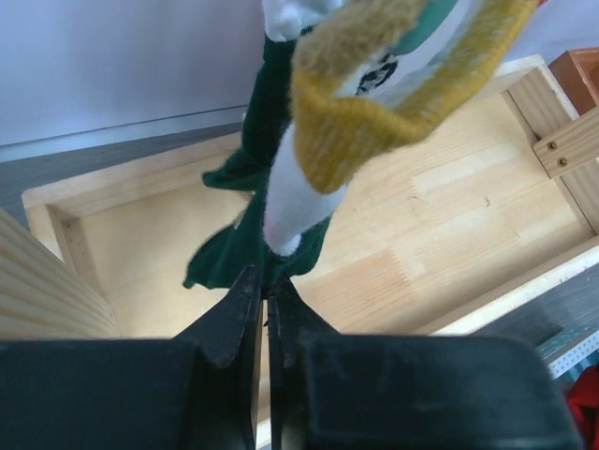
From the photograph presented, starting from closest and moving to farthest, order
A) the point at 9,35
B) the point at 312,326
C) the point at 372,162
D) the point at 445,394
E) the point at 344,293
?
the point at 445,394, the point at 312,326, the point at 9,35, the point at 344,293, the point at 372,162

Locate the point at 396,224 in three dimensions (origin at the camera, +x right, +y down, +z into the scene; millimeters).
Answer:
(98, 0, 422)

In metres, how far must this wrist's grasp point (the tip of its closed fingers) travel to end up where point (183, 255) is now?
0.218

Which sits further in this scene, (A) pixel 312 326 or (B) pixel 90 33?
(B) pixel 90 33

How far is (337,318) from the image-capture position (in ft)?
1.217

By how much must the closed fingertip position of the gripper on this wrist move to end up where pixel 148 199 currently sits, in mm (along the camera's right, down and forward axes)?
(-122, -42, 205)

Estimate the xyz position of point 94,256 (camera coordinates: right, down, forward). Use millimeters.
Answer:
(-171, 26, 325)

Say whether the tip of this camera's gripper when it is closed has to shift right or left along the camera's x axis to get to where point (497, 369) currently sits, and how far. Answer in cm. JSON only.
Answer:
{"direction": "right", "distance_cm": 3.0}

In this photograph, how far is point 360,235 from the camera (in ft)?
1.330

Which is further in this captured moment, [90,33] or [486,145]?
[486,145]

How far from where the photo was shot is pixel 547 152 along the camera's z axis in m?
0.499

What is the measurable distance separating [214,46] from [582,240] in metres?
0.457

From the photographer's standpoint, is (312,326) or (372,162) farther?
(372,162)

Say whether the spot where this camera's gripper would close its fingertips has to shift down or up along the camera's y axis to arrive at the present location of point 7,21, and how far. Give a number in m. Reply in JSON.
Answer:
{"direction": "up", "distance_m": 0.157}

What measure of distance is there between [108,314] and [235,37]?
0.819 ft

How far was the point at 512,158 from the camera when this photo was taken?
498 millimetres

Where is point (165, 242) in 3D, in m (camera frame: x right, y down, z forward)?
(-0.118, 0.015, 0.347)

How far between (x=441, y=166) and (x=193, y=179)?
274 mm

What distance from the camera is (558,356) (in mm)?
334

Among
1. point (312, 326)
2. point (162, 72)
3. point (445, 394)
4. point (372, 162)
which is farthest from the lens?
point (372, 162)

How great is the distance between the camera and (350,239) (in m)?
0.400

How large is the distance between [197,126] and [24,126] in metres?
0.153

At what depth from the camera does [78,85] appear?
32.4cm

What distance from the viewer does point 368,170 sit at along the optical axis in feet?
1.422

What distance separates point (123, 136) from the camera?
14.73 inches

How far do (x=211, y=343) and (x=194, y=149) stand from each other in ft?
0.912

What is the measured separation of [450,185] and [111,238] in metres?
0.353
